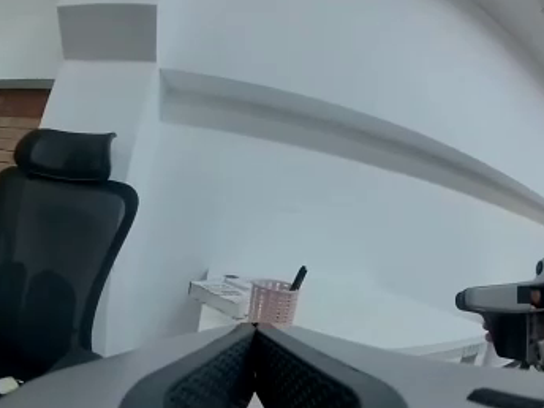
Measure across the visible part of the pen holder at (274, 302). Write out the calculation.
Physical span ≈ 8.1 cm
Edges: (249, 299), (296, 305)
Span in pixels = sqrt((296 - 249)^2 + (305 - 299)^2) = 47 px
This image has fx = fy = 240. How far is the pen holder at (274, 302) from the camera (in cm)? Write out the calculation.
Depth = focal length * physical span / span in pixels = 240 * 8.1 / 47 = 41.4 cm
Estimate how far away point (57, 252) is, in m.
0.526
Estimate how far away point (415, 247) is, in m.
1.085
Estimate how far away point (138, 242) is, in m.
0.882
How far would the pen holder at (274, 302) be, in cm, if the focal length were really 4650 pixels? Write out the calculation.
Depth = focal length * physical span / span in pixels = 4650 * 8.1 / 47 = 801.4 cm
